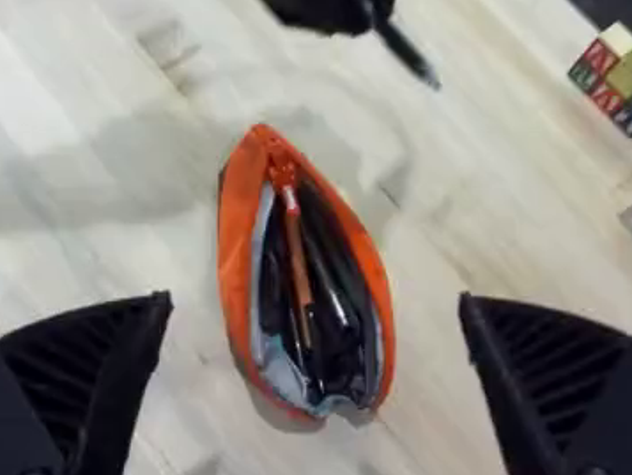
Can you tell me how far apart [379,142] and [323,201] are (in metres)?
0.147

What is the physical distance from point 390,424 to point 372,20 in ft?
0.970

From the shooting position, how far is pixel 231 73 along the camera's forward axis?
58.6 centimetres

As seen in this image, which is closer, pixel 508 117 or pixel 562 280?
pixel 562 280

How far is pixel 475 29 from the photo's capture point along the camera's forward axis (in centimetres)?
65.4

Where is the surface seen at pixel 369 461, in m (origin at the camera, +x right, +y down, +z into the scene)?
(0.039, 0.167, 0.479)

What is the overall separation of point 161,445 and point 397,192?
0.931 feet

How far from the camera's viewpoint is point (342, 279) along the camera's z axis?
476mm

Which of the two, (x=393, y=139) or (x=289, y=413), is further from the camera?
(x=393, y=139)

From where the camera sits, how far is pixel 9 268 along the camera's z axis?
0.488m

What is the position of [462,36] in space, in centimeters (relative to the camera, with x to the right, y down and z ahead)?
(14.6, -20.0, 64.9)

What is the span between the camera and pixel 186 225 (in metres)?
0.525

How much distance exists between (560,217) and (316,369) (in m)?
0.279

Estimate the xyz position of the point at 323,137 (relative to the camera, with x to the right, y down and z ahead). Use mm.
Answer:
(6, -89, 577)

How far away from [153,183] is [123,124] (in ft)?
0.199

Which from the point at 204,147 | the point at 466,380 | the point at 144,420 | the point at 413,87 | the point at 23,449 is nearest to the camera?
the point at 23,449

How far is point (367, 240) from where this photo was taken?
455mm

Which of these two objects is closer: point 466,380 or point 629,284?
point 466,380

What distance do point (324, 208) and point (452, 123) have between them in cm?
20.6

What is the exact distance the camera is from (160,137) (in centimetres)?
55.1

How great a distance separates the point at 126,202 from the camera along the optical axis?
52.4cm

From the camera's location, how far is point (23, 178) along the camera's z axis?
1.695 ft

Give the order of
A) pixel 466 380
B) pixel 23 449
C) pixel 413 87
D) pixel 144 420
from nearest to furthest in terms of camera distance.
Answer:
1. pixel 23 449
2. pixel 144 420
3. pixel 466 380
4. pixel 413 87
